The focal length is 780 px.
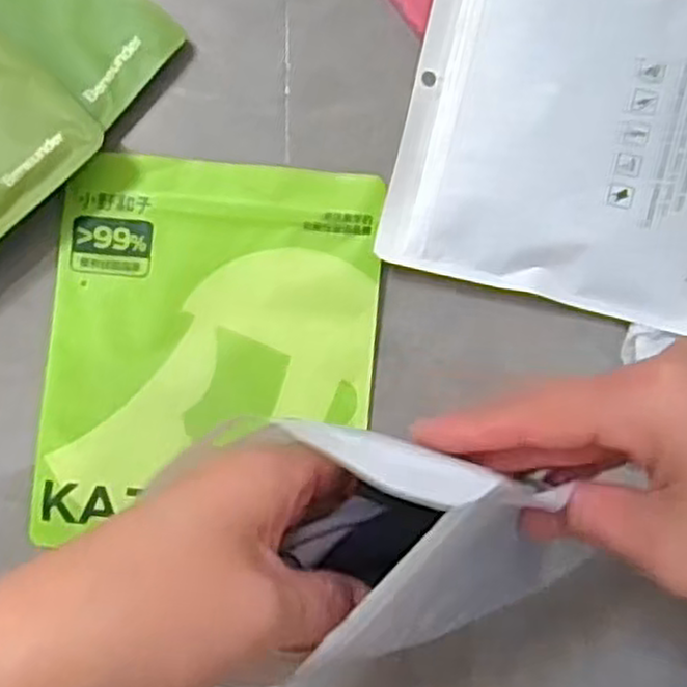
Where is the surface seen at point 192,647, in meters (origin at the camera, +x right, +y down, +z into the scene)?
(-0.036, 0.073, 0.190)

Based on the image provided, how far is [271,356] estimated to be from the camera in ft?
1.386

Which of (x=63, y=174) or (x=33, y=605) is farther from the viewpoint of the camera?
(x=63, y=174)

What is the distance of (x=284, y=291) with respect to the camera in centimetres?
42.0

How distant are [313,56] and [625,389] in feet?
0.967

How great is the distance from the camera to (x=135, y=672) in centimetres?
18.5

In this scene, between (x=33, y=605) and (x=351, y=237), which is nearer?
(x=33, y=605)

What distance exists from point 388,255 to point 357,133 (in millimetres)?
76

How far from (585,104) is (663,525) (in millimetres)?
261

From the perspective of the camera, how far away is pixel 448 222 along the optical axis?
0.403m

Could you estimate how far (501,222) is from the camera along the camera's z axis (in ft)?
1.323

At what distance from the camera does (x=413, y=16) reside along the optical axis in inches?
16.58

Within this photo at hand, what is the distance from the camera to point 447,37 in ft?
1.304

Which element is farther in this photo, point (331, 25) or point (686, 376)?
point (331, 25)

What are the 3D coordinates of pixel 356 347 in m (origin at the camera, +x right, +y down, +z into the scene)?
(0.007, 0.002, 0.420)

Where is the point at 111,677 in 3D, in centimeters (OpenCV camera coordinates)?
(-5.3, 7.6, 18.3)

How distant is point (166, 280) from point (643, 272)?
25.6 cm

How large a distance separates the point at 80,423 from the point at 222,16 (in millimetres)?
235

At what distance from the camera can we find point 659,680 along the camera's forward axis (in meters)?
0.433

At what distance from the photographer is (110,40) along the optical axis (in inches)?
16.41

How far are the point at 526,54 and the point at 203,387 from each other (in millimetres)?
243
